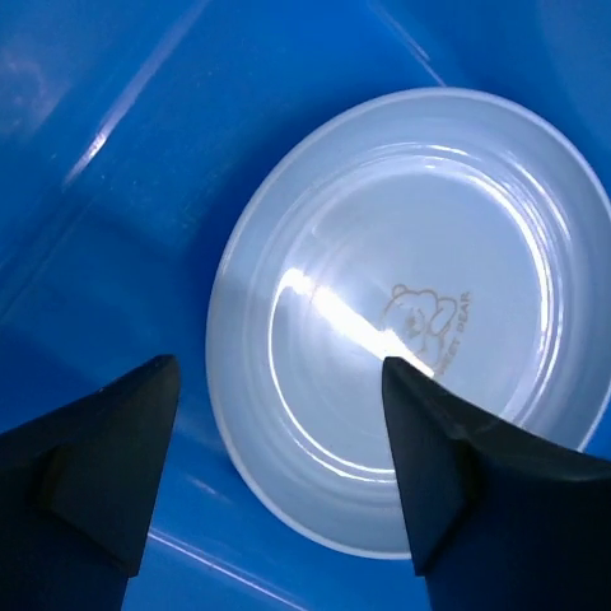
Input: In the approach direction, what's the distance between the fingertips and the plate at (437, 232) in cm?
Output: Roughly 7.2 centimetres
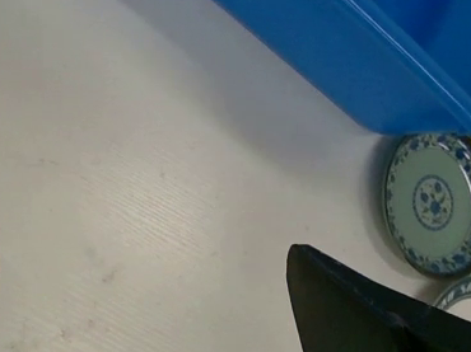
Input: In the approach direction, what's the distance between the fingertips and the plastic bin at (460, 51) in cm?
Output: Roughly 29.6 centimetres
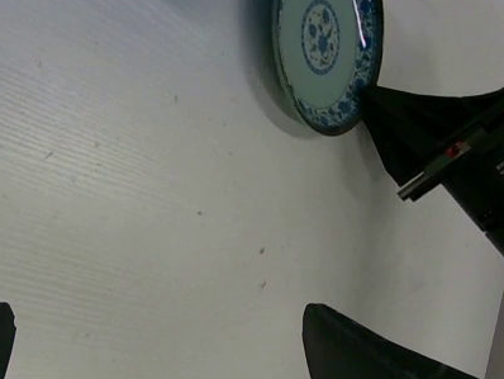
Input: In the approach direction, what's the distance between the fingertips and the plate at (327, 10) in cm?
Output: Roughly 29.5 centimetres
